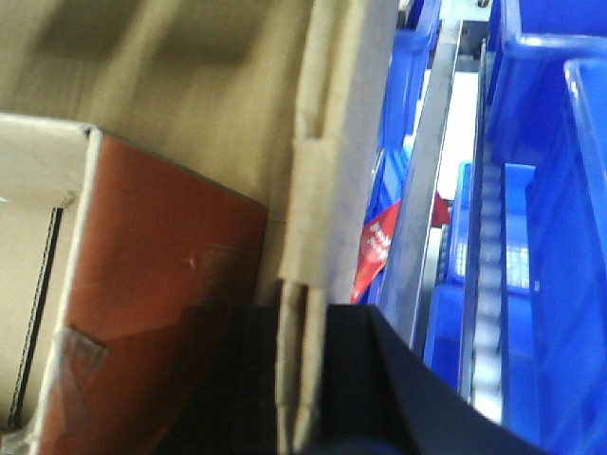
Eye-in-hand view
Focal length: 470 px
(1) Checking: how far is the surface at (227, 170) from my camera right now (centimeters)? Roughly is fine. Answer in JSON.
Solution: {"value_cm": 28}
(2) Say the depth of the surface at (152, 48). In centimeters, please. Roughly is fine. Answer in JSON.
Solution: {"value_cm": 30}
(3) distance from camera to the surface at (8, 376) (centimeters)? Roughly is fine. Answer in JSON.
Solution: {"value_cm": 25}
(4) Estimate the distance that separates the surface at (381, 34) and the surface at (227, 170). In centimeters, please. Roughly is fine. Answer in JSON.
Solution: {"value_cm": 15}
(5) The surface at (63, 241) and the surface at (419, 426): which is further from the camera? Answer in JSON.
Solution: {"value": "surface at (63, 241)"}
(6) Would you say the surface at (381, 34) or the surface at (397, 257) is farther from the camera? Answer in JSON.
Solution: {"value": "surface at (397, 257)"}
